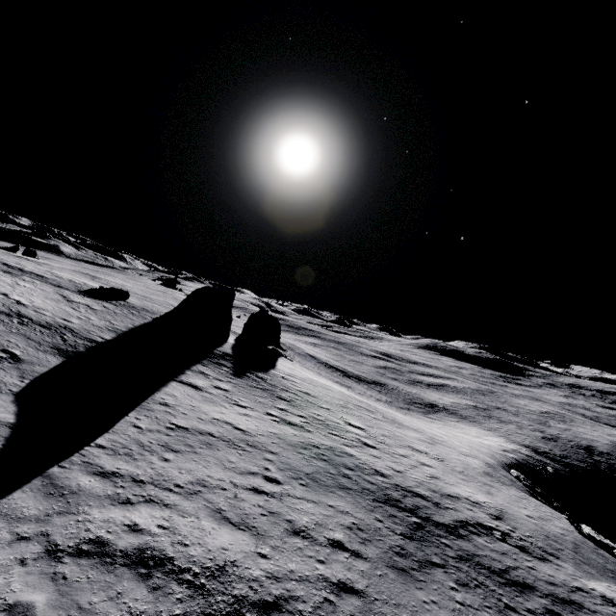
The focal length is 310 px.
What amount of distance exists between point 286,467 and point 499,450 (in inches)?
1847

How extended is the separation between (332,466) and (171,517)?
795 cm

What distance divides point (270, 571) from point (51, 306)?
83.3 ft

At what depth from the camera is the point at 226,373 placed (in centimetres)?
2439

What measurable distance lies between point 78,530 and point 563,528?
884 inches

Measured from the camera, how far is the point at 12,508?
7.56 meters

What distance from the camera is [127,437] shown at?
1193cm

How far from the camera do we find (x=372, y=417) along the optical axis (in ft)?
88.7

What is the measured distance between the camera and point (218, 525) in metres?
9.12

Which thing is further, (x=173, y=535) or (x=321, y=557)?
(x=321, y=557)

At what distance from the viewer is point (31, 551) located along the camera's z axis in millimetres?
6727

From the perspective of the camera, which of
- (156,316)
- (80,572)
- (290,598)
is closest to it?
(80,572)

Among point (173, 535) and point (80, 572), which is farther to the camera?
point (173, 535)

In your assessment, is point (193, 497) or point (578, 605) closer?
point (193, 497)

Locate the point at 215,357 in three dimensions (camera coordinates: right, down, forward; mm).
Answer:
(-8373, 4469, 27766)

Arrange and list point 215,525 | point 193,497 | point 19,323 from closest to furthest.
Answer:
point 215,525
point 193,497
point 19,323

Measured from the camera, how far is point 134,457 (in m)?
10.9

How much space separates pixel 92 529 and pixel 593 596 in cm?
1730

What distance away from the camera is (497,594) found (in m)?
10.0

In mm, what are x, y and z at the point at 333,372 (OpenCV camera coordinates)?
(5854, 14911, 70688)

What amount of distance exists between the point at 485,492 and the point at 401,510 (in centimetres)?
849

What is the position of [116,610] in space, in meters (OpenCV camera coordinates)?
(-3.78, 5.99, 6.10)

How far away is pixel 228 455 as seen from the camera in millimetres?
12836
